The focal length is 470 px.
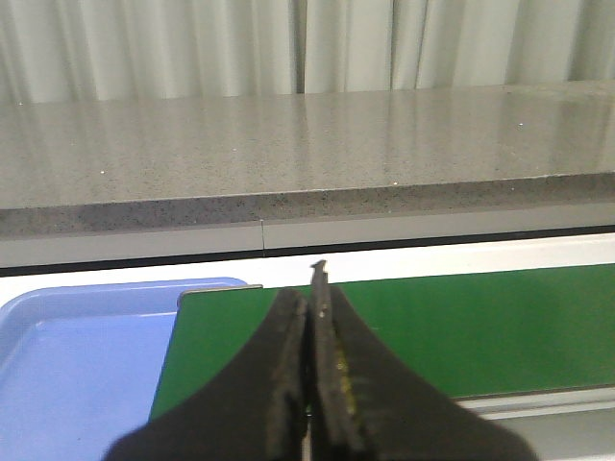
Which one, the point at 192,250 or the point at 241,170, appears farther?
the point at 241,170

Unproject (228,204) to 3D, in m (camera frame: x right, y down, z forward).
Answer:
(-0.101, -0.006, 0.593)

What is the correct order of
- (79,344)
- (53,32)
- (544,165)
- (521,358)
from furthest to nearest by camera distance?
(53,32), (544,165), (79,344), (521,358)

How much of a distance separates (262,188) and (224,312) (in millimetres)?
219

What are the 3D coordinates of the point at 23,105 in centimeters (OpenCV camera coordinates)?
(-65.7, -24.0, 109.7)

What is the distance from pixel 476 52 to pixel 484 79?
2.70 inches

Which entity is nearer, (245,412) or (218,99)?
(245,412)

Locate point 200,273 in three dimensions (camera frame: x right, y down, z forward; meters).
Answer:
(-0.137, 0.081, 0.599)

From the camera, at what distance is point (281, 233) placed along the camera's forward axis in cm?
62.2

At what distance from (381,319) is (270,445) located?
1.166 feet

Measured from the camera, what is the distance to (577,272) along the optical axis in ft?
1.46

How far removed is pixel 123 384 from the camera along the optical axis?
0.43 metres

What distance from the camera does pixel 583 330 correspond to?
1.238ft

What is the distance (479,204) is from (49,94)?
979 millimetres

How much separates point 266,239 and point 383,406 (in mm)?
561

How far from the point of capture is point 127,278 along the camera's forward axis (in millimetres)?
594

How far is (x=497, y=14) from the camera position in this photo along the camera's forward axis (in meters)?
1.11

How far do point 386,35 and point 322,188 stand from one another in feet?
2.10

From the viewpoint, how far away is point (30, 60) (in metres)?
1.04

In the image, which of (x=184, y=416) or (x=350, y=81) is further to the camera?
(x=350, y=81)

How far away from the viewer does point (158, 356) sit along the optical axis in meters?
0.47

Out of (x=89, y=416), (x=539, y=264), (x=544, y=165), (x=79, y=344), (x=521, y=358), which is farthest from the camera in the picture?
(x=544, y=165)

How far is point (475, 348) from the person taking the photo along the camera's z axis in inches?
14.43
